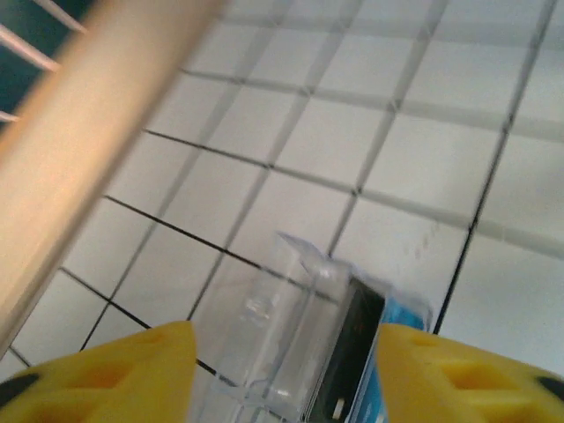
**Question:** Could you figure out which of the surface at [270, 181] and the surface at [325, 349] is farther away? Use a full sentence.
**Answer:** Between the surface at [270, 181] and the surface at [325, 349], the greater distance from the camera belongs to the surface at [270, 181].

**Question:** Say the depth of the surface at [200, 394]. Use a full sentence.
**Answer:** The camera is separated from the surface at [200, 394] by 30.0 centimetres.

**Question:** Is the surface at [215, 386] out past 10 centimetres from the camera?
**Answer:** yes

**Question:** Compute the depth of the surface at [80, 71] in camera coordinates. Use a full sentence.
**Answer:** The estimated depth of the surface at [80, 71] from the camera is 40.4 centimetres.

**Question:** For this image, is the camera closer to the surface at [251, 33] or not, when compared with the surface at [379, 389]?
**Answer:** no

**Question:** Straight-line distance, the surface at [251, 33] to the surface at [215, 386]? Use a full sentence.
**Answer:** As the crow flies, the surface at [251, 33] to the surface at [215, 386] is 42.6 centimetres.

